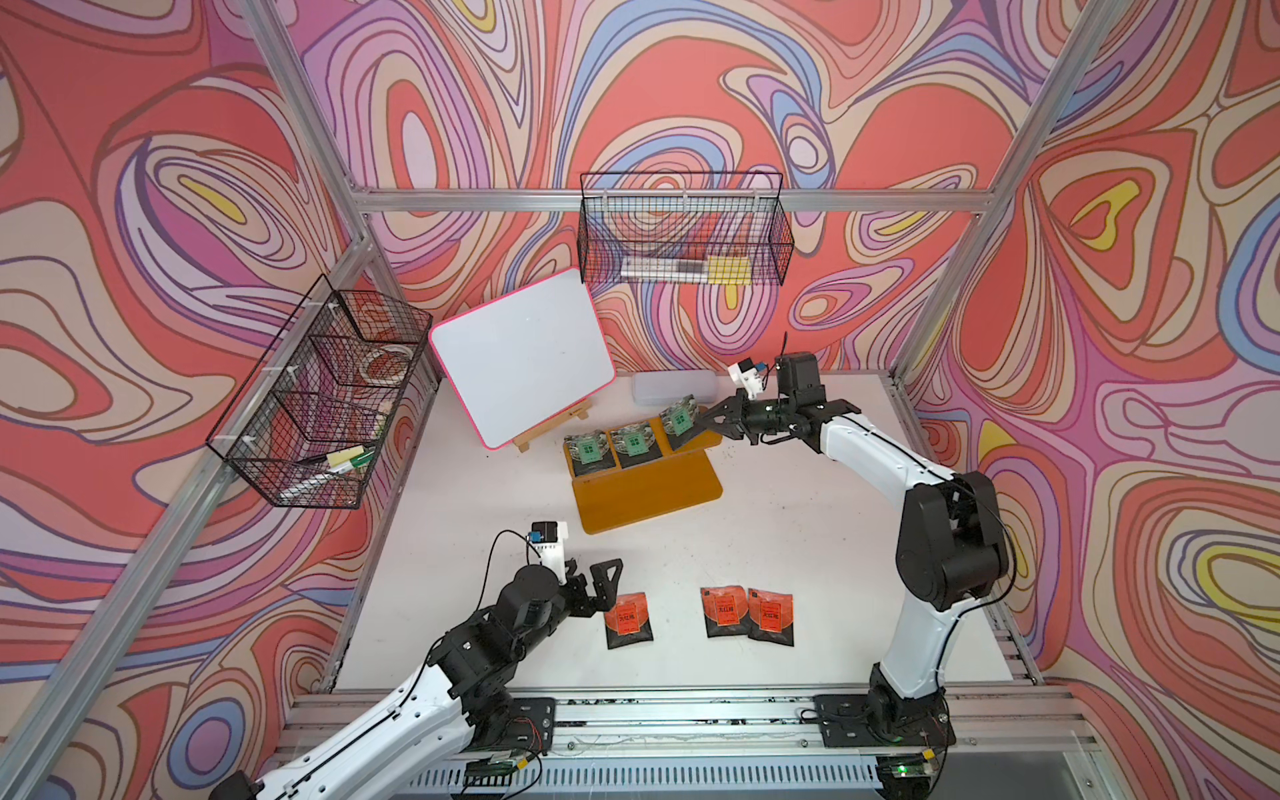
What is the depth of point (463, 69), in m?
0.77
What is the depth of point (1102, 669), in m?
0.72
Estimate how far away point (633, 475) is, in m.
0.89
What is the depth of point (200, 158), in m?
0.61
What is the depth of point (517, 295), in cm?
96.2
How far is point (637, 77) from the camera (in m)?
0.79
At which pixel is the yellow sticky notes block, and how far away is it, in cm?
(738, 267), 92.9 cm
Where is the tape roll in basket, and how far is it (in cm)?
(404, 351), 89.2 cm
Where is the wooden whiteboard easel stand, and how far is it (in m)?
(580, 411), 1.100 m
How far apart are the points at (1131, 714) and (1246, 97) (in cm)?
77.6
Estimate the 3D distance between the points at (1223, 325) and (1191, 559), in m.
0.28
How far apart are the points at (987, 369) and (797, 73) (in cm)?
63.7
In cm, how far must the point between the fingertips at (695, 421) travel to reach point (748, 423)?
10.6
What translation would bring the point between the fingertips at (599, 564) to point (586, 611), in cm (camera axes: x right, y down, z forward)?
-0.9, 3.8, -10.1
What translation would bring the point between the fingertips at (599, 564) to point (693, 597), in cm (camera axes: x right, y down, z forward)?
16.1, 8.0, 7.5
